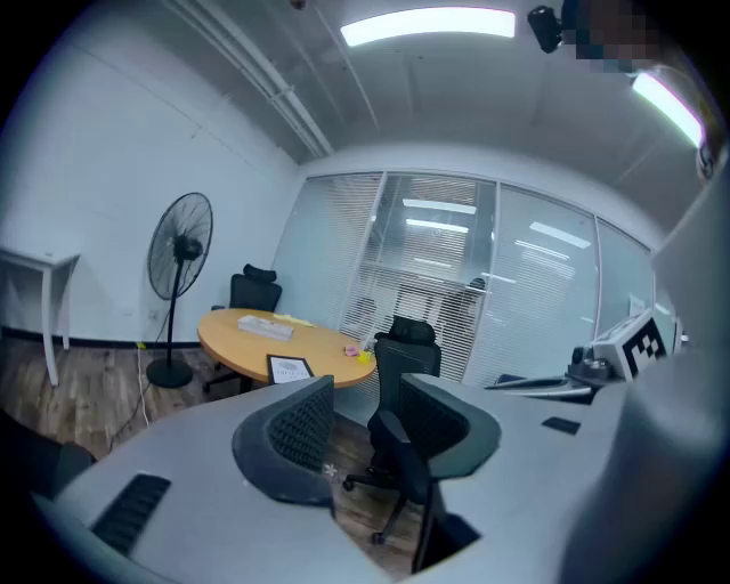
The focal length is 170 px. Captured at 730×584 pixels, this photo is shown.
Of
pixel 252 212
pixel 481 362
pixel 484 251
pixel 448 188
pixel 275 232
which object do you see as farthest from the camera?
pixel 275 232

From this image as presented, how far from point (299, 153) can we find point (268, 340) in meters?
2.62

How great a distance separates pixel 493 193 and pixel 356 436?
7.825ft

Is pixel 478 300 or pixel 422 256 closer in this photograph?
pixel 478 300

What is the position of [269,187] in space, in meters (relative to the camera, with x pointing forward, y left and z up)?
(1.756, 1.173, 1.260)

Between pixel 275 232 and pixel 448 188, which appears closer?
pixel 448 188

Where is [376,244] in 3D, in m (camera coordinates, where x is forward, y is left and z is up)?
(1.511, -0.099, 0.414)

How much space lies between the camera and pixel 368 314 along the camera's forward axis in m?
1.43

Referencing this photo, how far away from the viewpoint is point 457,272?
4.056ft

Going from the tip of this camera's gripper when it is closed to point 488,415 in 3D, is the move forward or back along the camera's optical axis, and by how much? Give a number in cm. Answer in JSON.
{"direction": "back", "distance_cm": 6.8}

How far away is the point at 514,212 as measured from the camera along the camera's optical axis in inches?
43.35

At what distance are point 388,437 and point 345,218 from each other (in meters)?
1.74

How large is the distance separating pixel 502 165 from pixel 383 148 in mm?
1275

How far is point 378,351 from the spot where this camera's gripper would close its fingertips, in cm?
92.6

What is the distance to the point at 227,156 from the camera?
1.21 meters

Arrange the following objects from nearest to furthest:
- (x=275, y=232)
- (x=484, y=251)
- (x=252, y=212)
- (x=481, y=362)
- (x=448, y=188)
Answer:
(x=481, y=362) → (x=484, y=251) → (x=448, y=188) → (x=252, y=212) → (x=275, y=232)

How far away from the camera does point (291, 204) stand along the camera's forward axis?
196.7cm

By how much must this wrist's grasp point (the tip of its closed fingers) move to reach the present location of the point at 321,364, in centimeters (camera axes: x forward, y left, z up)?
(56.0, 19.4, -25.4)

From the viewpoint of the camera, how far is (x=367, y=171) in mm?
1641

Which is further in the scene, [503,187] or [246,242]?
[246,242]

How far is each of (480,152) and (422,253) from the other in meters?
1.29

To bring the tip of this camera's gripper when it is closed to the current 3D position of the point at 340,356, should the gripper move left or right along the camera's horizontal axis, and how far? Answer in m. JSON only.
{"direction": "left", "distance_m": 0.136}

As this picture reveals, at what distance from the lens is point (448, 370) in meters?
1.14

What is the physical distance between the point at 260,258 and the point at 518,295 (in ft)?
8.29

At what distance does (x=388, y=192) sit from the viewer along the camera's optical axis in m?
1.56

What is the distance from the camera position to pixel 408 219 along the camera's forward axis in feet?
4.74

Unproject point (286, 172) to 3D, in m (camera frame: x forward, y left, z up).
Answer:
(1.911, 1.052, 1.573)
